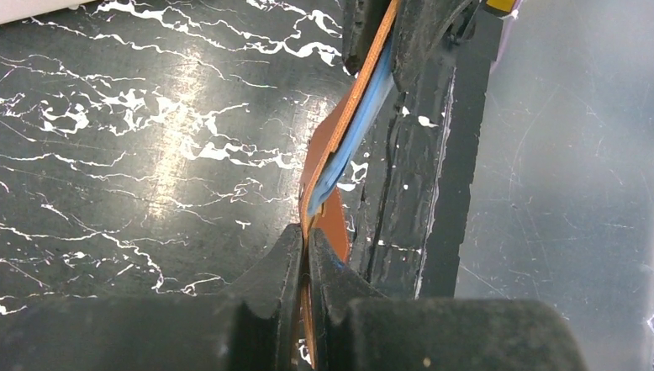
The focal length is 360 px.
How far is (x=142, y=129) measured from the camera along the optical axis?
0.372 meters

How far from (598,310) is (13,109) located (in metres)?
0.787

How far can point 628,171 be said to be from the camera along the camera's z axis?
0.591m

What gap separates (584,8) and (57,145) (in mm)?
748

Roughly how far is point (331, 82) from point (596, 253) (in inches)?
18.73

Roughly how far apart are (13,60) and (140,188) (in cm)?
17.0

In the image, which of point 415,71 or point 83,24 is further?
point 83,24

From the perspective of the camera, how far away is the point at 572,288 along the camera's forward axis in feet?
1.772

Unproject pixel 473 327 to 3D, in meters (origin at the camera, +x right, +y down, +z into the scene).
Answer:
(0.013, 0.013, 0.032)

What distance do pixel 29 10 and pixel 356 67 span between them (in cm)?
38.3

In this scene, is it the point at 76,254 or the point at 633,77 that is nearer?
the point at 76,254

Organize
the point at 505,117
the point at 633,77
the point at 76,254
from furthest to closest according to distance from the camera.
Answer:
the point at 633,77
the point at 505,117
the point at 76,254

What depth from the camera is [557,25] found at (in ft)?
1.853

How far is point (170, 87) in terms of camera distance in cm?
38.4

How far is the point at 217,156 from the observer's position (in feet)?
1.295

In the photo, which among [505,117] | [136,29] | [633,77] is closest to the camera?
[136,29]

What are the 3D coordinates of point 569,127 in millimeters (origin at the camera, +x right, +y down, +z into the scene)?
(363, -87, 558)

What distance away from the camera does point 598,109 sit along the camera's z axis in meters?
0.580

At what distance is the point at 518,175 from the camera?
0.521 metres

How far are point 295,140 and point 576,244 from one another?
0.446 metres

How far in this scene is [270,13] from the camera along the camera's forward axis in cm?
42.5

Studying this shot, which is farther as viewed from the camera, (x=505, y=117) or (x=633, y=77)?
(x=633, y=77)

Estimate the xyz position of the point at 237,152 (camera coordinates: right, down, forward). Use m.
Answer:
(-0.100, -0.036, 0.402)
